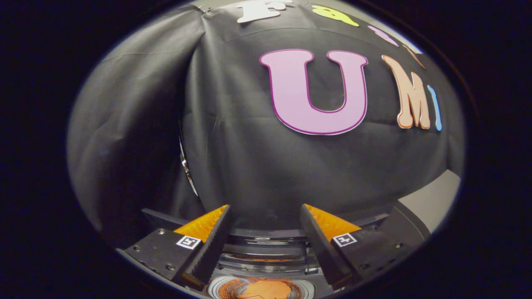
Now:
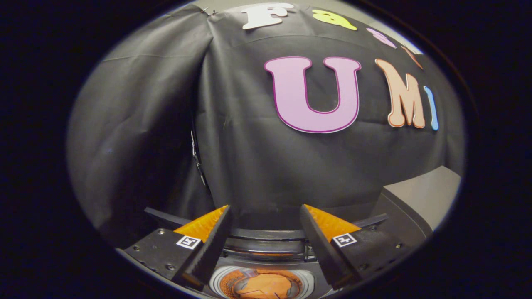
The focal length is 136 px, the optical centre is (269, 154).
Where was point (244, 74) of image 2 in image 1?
[237, 68]
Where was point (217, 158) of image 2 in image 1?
[206, 164]
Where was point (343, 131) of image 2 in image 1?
[349, 132]
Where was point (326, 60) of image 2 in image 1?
[330, 54]
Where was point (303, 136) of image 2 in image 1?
[304, 137]
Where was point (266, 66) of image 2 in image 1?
[262, 60]
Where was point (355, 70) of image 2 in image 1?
[362, 65]
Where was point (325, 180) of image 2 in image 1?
[327, 186]
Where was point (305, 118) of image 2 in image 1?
[307, 118]
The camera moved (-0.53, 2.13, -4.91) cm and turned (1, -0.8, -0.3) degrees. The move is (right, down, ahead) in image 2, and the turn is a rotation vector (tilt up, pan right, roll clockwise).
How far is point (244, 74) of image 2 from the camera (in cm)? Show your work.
Match in image 1: (237, 68)
Lens distortion: too large to triangulate
Estimated depth ~ 38.6 cm
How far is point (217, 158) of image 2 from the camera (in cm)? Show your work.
Match in image 1: (206, 164)
Lens distortion: small
Corrected for the turn = (206, 164) rotated by (-1, 0.8, 0.3) degrees = (208, 166)
Shift in x = 208 - 217 = -9 px, too small to triangulate
Estimated depth ~ 36.9 cm
